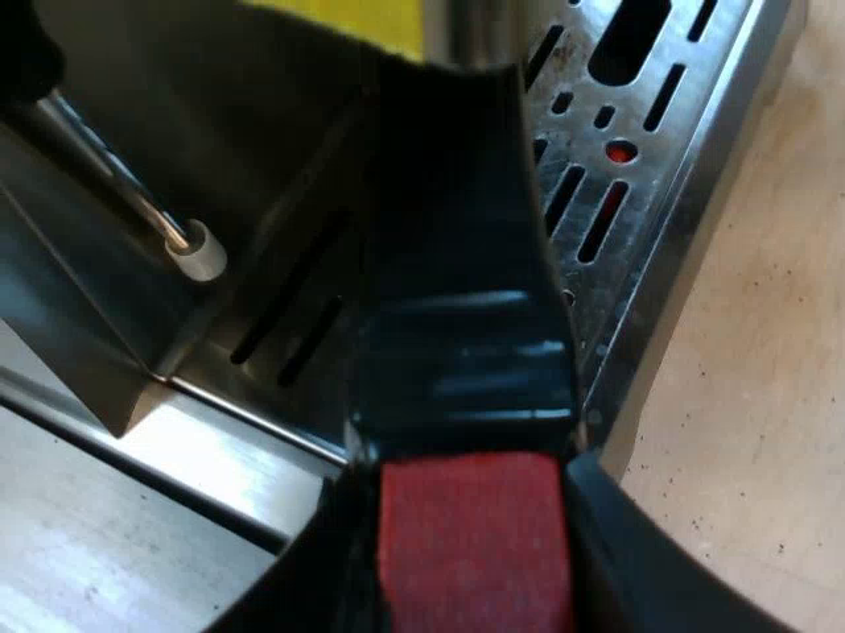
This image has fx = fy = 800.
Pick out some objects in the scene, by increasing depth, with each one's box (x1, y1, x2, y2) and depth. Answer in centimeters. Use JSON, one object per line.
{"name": "espresso machine", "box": [0, 0, 807, 630], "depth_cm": 9.1}
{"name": "metal drip tray", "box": [172, 0, 805, 463], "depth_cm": 28.2}

